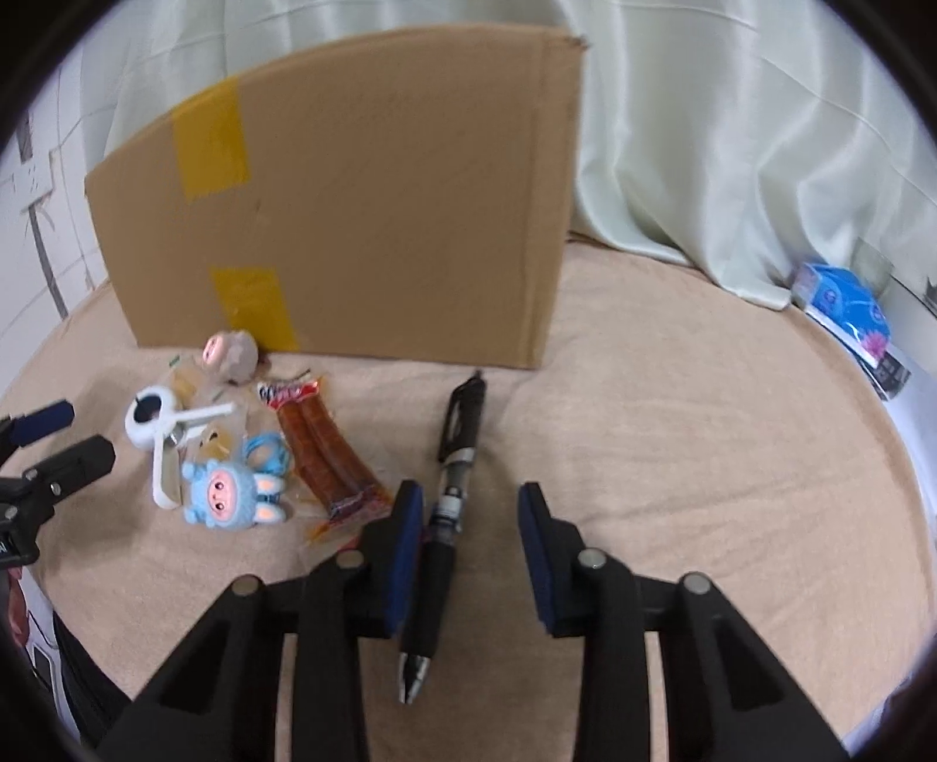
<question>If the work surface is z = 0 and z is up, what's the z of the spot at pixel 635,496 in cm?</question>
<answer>0.0</answer>
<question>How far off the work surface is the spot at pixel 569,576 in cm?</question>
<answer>4.2</answer>
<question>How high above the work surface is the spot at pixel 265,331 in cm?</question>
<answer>1.7</answer>
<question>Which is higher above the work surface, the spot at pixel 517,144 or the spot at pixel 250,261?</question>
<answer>spot at pixel 517,144</answer>
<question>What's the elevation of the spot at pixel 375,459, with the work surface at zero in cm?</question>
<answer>0.0</answer>
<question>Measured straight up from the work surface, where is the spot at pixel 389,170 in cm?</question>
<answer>10.2</answer>
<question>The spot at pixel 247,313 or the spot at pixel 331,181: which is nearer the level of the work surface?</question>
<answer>spot at pixel 247,313</answer>
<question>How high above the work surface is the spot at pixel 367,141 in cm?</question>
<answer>11.6</answer>
